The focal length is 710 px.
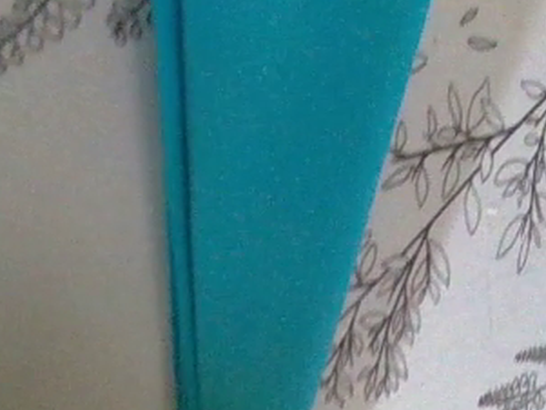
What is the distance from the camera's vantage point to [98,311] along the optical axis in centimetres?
7.6

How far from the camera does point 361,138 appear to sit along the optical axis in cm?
9.1

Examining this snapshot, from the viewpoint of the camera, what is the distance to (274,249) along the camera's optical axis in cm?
8.5

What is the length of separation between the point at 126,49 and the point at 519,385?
82 mm

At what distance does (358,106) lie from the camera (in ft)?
0.298

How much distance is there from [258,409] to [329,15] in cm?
4.9

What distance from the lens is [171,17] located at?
0.258ft

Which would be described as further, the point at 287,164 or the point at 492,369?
the point at 492,369

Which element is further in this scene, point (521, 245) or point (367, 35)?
point (521, 245)

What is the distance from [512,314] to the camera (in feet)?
0.365

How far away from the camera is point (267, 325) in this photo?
85mm

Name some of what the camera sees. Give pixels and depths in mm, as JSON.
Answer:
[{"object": "plane", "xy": [289, 118], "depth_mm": 86}]

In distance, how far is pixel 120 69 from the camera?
76mm

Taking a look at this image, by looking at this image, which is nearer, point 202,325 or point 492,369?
point 202,325

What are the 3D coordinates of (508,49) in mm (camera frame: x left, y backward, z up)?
(-35, -107, 23)

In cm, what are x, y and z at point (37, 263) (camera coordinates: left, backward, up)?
(2.4, -7.2, -0.6)
